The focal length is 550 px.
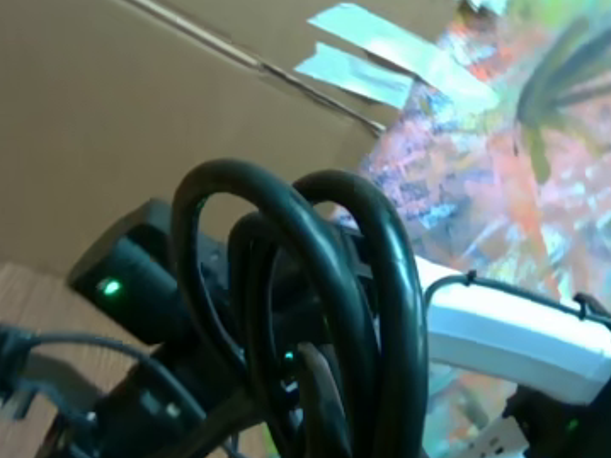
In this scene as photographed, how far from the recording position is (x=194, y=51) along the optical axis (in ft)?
2.590

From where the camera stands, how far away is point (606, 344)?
0.360 metres

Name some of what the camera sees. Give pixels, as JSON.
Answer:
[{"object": "cables", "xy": [402, 361]}]

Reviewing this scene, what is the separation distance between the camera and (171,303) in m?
0.321

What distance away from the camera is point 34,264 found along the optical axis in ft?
2.930

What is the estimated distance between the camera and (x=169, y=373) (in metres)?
0.330

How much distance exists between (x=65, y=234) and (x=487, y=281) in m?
0.706

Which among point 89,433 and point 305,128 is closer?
point 89,433

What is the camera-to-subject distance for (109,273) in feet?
1.019

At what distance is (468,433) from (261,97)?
93.7cm

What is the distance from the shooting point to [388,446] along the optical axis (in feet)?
0.240

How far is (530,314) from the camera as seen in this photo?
0.355 metres

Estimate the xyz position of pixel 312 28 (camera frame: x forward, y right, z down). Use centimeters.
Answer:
(80.1, 1.2, -28.7)

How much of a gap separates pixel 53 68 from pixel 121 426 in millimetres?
595

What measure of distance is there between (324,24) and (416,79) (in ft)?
0.560

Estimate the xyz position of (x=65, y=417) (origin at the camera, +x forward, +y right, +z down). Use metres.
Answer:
(0.322, -0.133, 0.106)

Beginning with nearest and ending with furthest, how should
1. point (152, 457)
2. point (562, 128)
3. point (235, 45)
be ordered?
point (152, 457), point (235, 45), point (562, 128)

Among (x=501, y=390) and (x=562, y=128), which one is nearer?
(x=562, y=128)
